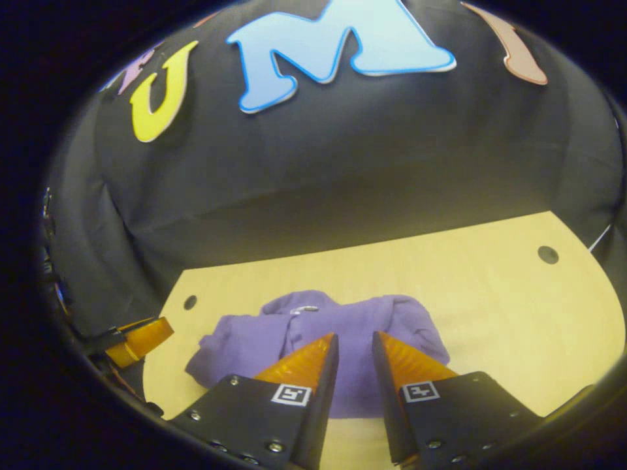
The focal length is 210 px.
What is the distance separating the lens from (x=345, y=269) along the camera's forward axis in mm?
464

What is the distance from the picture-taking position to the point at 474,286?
292mm

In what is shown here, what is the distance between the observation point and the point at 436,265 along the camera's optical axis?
37.5 cm

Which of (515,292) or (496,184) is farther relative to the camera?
(496,184)

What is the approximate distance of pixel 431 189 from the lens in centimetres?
38.3

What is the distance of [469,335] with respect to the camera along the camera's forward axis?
224 mm

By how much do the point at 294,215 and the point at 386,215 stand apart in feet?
0.695

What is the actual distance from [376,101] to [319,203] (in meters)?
0.266

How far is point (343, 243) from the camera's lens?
1.720ft

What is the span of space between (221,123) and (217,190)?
186 millimetres

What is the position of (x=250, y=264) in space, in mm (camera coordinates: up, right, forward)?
(-100, -199, 627)

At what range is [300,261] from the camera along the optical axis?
550 mm

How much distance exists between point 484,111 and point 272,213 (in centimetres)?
52.6

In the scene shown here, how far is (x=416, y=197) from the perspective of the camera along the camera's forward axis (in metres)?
0.403

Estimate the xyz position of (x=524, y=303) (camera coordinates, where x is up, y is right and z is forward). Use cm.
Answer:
(-14.1, 36.3, 20.5)

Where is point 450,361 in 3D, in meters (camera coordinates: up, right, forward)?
(-0.216, 0.189, 0.204)

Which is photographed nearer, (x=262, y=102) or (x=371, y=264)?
(x=262, y=102)

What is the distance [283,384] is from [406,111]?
418mm

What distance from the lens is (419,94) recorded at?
245 millimetres

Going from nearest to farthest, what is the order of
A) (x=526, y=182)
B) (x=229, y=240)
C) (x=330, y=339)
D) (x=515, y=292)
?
(x=330, y=339)
(x=515, y=292)
(x=526, y=182)
(x=229, y=240)

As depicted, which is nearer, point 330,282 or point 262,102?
point 262,102

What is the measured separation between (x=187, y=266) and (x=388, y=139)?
738 millimetres

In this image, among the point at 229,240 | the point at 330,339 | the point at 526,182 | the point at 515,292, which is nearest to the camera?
the point at 330,339
